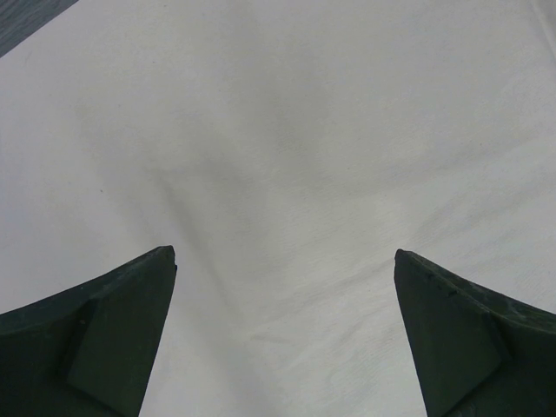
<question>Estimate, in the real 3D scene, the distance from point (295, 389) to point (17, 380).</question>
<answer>The distance of point (295, 389) from point (17, 380) is about 29.3 centimetres.</answer>
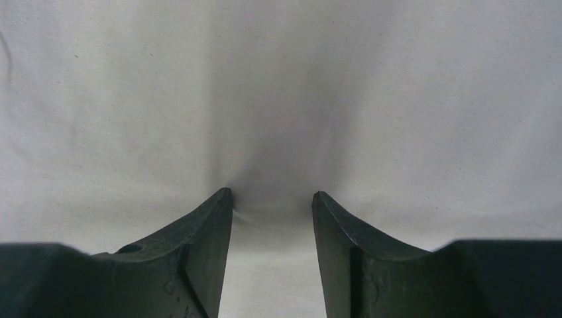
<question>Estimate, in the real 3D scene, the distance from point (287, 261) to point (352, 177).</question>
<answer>The distance of point (287, 261) from point (352, 177) is about 6.3 centimetres.</answer>
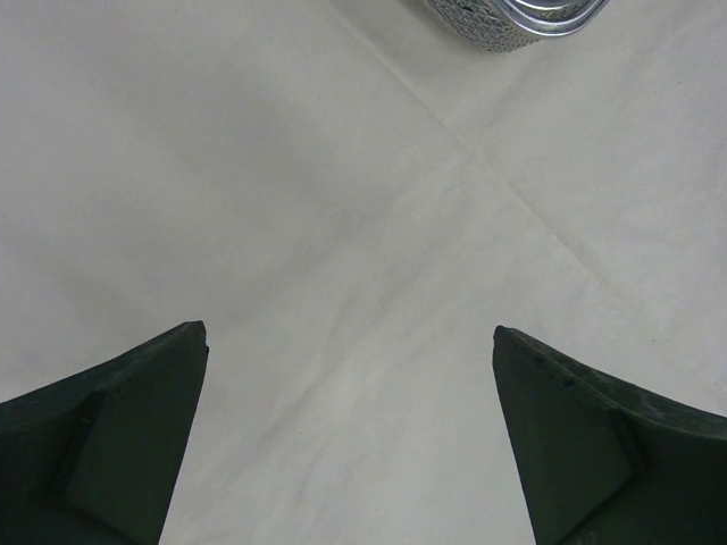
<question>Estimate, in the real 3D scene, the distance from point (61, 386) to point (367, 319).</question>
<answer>The distance of point (61, 386) from point (367, 319) is about 20.3 centimetres.</answer>
